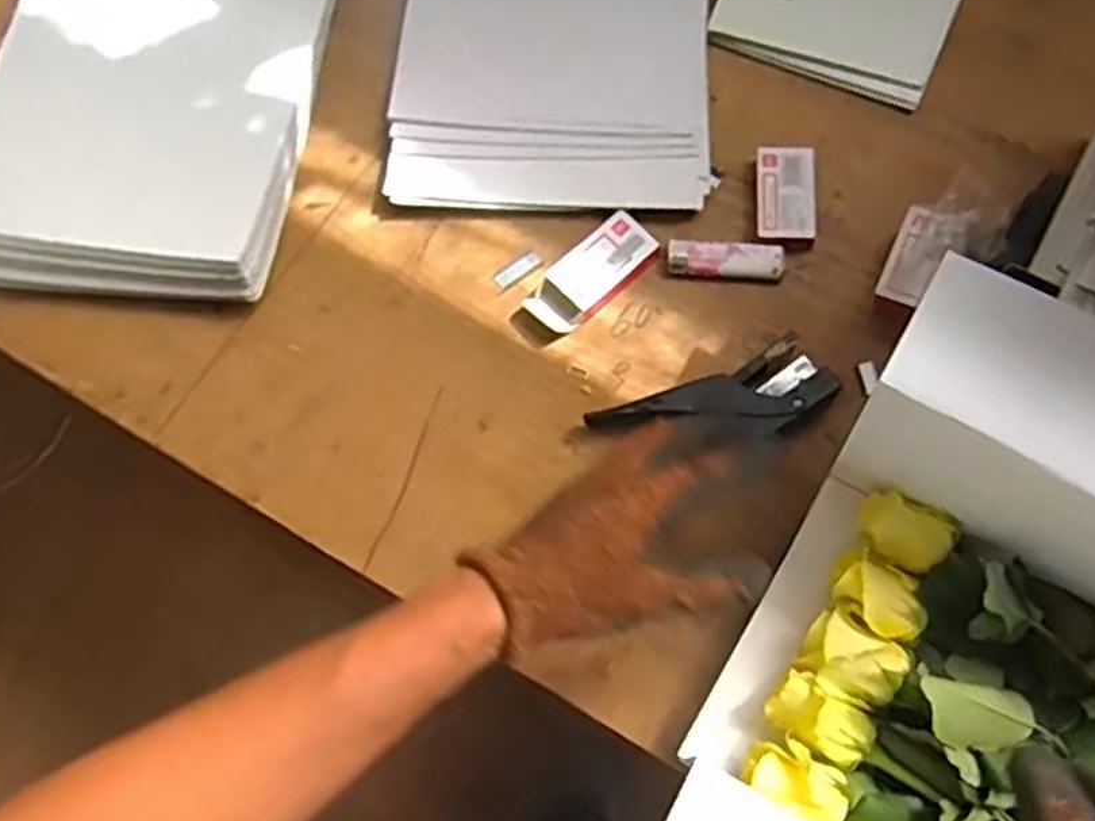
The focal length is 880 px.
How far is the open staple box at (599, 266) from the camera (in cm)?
57.5
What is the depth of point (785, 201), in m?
0.584
